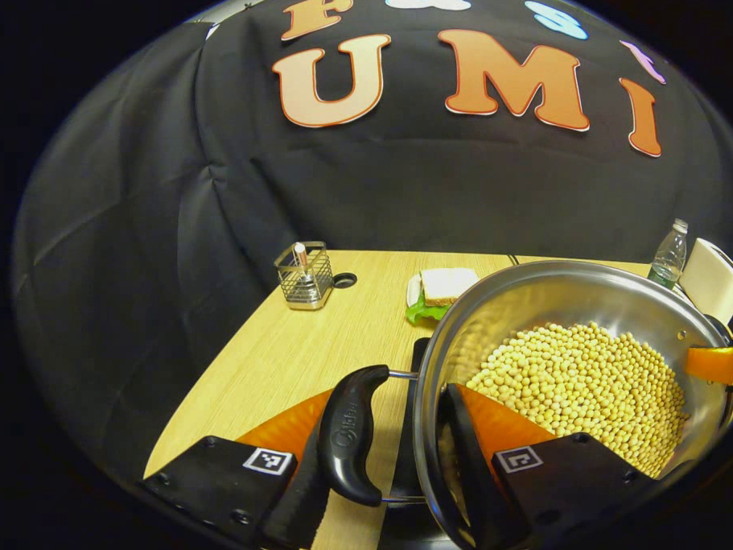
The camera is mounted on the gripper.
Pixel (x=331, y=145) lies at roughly 20.2 in from the camera.
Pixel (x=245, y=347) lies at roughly 14.2 in from the camera.
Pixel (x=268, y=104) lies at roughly 18.4 in from the camera.
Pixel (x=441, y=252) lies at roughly 23.8 in from the camera.
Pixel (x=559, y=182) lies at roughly 16.4 in from the camera.
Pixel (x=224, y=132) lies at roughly 20.1 in from the camera.
